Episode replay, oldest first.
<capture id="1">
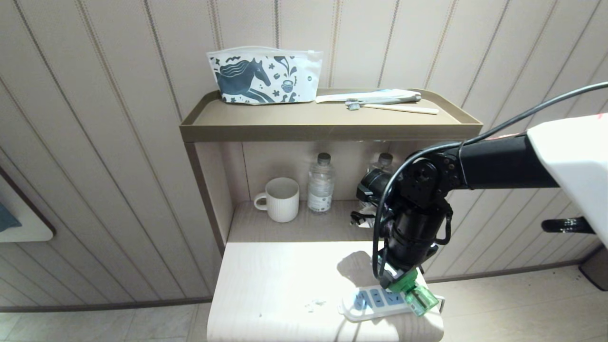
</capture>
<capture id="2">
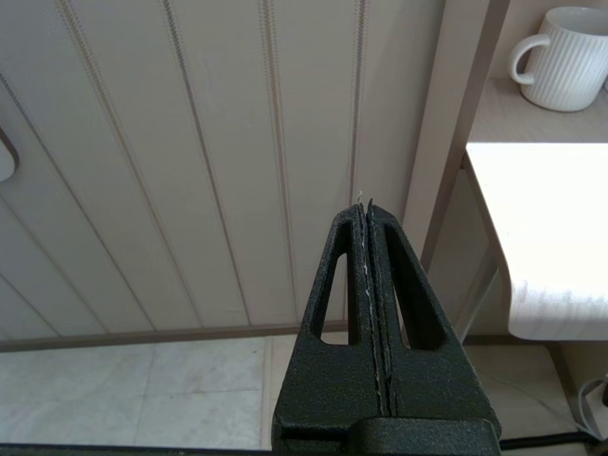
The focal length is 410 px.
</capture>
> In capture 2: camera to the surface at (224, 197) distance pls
about 0.818 meters
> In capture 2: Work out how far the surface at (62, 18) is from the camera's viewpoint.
about 0.575 meters
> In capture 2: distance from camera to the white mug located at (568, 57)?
about 0.482 meters
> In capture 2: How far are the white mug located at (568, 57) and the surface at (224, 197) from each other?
about 0.597 meters
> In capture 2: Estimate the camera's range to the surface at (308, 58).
about 0.613 meters
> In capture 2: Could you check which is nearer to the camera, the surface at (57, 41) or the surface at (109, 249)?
the surface at (57, 41)
